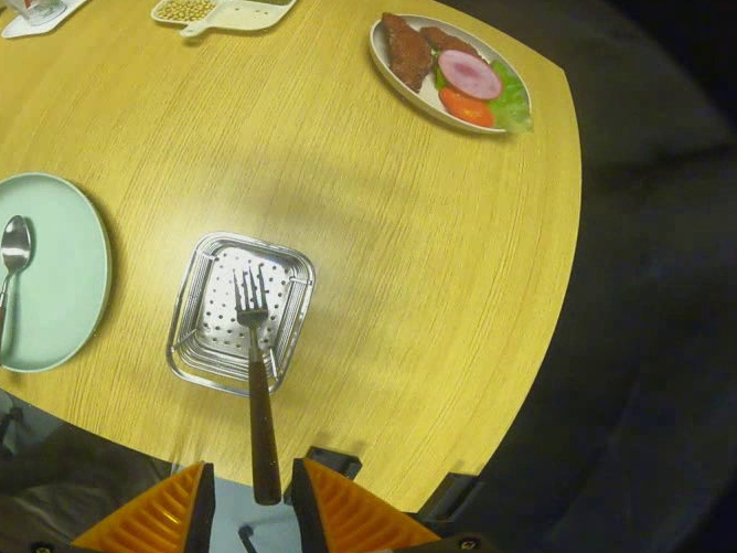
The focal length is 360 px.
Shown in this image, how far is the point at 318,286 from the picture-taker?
1.035 feet

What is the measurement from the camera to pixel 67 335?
0.784 ft

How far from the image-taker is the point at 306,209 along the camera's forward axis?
317 mm

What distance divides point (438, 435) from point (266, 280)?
0.256 m

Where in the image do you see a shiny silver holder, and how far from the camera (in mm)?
(201, 301), 284 mm

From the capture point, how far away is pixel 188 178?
0.287 meters

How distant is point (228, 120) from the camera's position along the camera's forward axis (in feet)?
0.984

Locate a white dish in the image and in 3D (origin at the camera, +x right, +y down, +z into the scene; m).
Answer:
(398, 85), at (0.052, -0.227, 0.332)

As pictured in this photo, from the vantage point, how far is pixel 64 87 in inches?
9.66

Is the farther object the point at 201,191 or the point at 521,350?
the point at 521,350

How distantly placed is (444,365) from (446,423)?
0.241ft

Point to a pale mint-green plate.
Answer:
(68,278)

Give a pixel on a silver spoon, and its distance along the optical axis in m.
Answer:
[17,243], 0.220 m

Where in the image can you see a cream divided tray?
(245,16)

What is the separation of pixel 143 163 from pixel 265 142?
11.6 cm

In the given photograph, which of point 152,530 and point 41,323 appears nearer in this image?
point 152,530

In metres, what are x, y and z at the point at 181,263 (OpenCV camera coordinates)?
(-0.160, -0.017, 0.284)

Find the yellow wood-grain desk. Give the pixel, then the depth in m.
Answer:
[365, 245], 0.331 m

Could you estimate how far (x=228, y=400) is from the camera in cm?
29.2

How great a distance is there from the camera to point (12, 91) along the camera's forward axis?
0.220 meters

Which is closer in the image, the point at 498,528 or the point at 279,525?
the point at 498,528

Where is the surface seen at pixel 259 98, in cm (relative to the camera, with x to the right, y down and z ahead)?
(-8.8, -20.6, 30.9)

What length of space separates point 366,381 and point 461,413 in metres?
0.123
